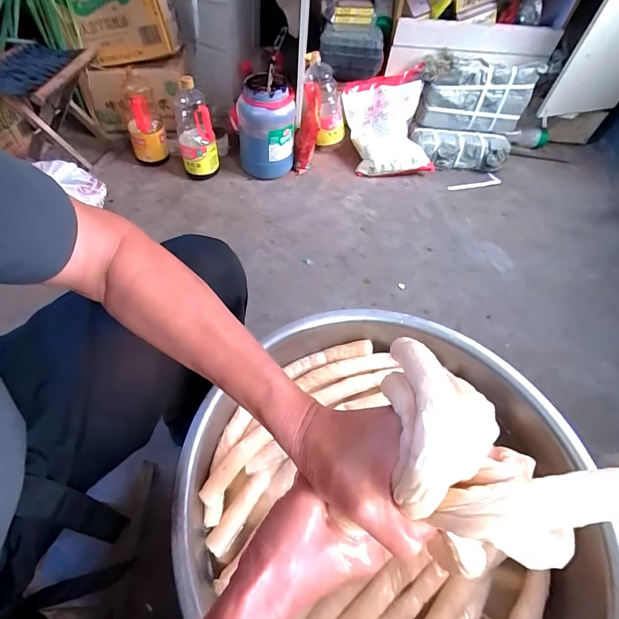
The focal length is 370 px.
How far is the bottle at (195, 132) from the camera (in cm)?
110.0
